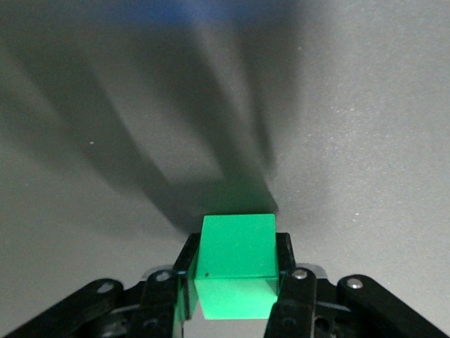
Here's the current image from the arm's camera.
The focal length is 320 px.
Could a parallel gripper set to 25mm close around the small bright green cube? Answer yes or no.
no
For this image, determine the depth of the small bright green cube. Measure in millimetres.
Roughly 135mm from the viewpoint.
